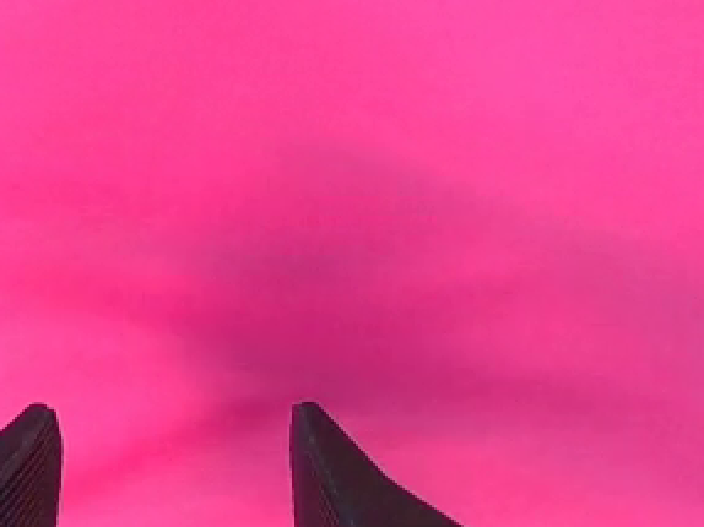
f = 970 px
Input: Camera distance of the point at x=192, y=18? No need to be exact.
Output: about 16 centimeters
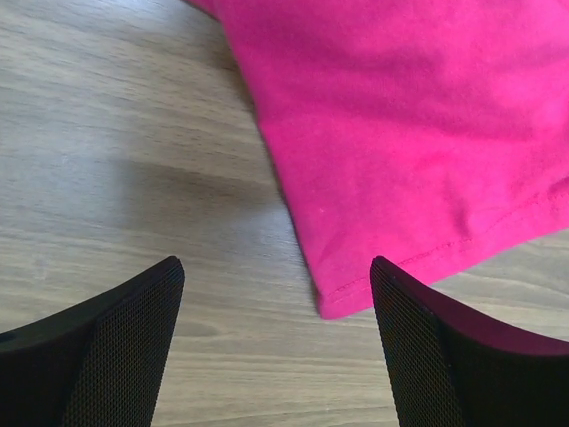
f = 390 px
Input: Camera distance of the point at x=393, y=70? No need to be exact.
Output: about 16 centimeters
